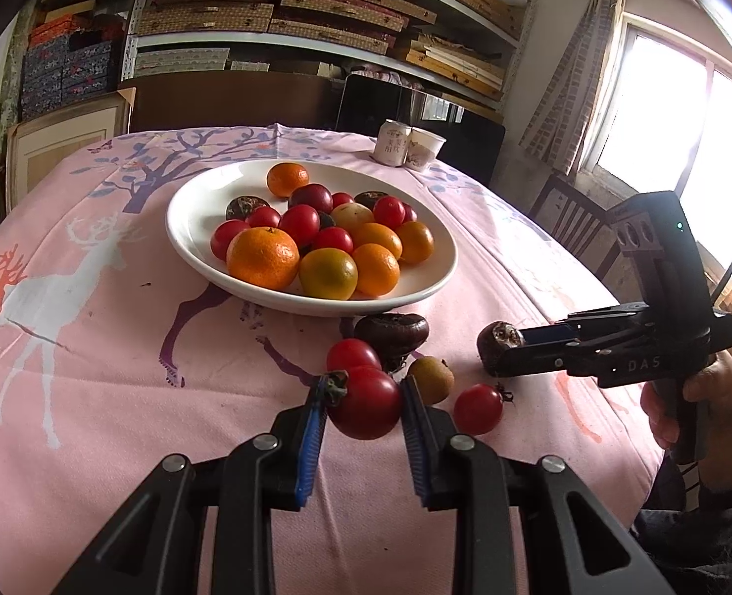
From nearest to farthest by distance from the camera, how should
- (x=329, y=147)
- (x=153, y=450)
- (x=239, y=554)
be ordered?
(x=239, y=554)
(x=153, y=450)
(x=329, y=147)

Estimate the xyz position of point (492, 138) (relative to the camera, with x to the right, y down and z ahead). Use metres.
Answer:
(0.706, -0.892, 1.432)

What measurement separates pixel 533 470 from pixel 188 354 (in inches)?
6.87

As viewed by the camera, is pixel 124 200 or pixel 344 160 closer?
pixel 124 200

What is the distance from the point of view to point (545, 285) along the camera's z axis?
346 mm

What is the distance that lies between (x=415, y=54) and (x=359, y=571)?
1.582 meters

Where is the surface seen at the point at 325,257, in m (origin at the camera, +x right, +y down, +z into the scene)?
(-0.024, -0.024, 0.183)

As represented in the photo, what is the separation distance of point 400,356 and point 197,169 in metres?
0.373

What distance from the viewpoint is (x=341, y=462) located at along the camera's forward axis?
13.1 cm

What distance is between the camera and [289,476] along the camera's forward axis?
0.217ft

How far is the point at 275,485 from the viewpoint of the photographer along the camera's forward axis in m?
0.063

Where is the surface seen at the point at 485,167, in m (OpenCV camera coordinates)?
(0.682, -0.747, 1.535)

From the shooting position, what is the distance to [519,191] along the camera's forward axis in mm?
1497

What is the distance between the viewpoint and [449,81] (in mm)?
1244

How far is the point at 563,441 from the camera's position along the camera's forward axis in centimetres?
16.1

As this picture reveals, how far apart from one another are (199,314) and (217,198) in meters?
0.144

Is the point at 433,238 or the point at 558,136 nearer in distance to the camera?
the point at 433,238

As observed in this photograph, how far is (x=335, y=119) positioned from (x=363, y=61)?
0.345m

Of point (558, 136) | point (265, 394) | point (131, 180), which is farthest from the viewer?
point (558, 136)

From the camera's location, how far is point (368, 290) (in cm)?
20.9

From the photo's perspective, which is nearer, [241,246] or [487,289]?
[241,246]

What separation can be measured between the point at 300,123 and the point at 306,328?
4.020 ft

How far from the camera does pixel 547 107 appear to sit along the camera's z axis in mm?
1193
